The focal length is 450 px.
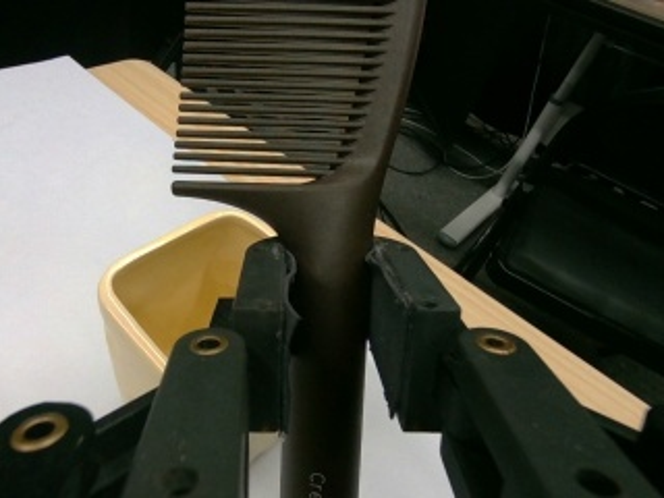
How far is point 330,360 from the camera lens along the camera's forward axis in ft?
0.282

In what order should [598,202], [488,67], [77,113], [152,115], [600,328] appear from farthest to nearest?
[488,67] → [598,202] → [600,328] → [152,115] → [77,113]

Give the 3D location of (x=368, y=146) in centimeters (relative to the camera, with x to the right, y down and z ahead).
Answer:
(0.6, -1.8, 8.0)

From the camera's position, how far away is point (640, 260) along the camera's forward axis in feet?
2.802

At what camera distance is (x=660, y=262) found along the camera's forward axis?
2.828 ft

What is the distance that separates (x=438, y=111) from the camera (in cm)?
166.5

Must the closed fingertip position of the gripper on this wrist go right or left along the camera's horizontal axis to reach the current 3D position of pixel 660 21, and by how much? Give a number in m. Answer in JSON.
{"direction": "right", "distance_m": 0.516}

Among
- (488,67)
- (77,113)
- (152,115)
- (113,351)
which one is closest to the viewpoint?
(113,351)

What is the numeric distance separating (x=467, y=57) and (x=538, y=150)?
38.6 cm

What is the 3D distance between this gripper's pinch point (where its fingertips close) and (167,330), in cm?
16.0

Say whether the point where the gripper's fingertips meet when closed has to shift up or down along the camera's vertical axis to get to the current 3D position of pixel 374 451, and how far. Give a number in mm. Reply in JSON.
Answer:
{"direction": "down", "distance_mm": 112}

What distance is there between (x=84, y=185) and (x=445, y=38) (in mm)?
1458

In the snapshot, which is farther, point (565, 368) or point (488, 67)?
point (488, 67)

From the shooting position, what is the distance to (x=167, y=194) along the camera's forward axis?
0.378 meters

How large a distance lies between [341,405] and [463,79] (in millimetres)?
1592

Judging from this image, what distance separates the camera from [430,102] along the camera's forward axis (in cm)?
169.3

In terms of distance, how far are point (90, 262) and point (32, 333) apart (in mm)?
64

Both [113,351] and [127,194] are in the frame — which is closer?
[113,351]

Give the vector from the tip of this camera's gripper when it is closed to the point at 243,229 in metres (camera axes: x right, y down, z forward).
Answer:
(-0.042, -0.016, 0.108)

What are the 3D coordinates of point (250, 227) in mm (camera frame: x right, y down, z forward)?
(-41, -11, 219)

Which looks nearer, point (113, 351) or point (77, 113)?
point (113, 351)

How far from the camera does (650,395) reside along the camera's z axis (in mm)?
1165

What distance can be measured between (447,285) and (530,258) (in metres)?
0.464

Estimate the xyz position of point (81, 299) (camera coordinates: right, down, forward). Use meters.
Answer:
(-0.168, 0.034, 0.288)

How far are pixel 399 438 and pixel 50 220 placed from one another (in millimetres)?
295

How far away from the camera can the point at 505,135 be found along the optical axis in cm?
180.4

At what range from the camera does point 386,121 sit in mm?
80
